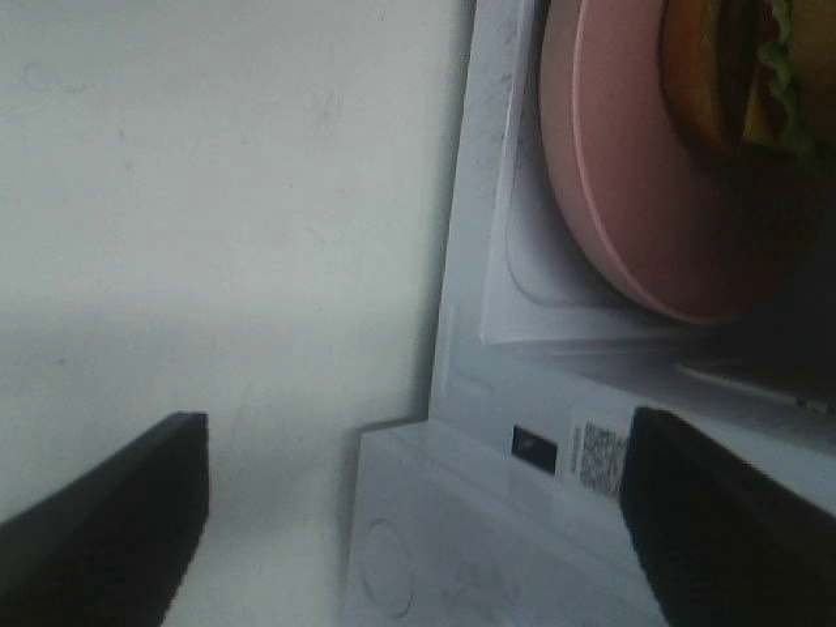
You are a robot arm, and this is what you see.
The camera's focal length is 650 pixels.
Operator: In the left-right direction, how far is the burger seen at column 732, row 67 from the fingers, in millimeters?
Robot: 131 mm right, roughly.
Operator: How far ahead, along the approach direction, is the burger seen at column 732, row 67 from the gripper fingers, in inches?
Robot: 6.9 in or so.
